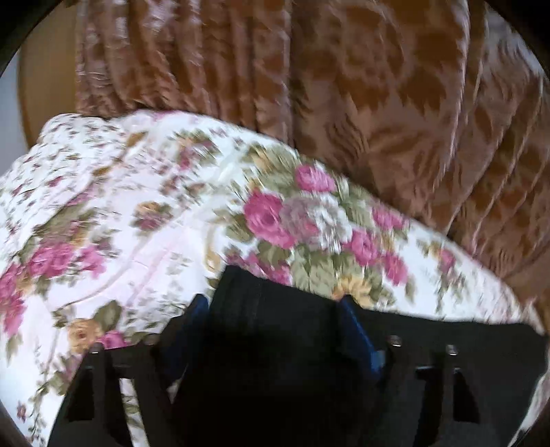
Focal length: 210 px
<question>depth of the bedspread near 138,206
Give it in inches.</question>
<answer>6.4 inches.</answer>
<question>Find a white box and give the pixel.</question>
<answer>I don't see a white box.</answer>
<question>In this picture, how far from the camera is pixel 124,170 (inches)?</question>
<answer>7.4 inches.</answer>
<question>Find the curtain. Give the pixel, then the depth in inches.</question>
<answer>378,103, 6.9 inches</answer>
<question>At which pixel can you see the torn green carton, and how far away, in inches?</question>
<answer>I can't find the torn green carton in this picture.</answer>
